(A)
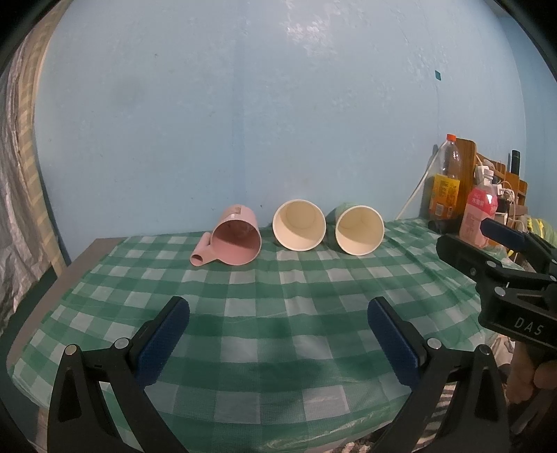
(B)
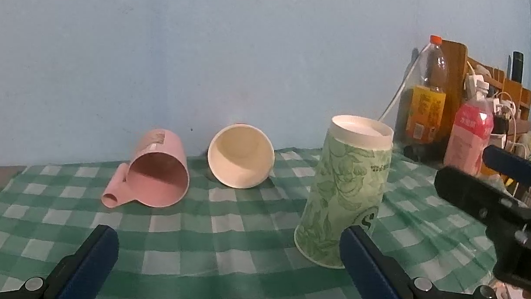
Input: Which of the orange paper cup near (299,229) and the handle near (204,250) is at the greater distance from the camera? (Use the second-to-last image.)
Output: The orange paper cup is farther.
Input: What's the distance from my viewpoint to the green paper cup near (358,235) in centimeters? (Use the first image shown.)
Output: Roughly 37.6 centimetres.
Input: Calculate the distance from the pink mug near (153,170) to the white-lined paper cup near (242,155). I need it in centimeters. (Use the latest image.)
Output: It comes to 13.0 centimetres.
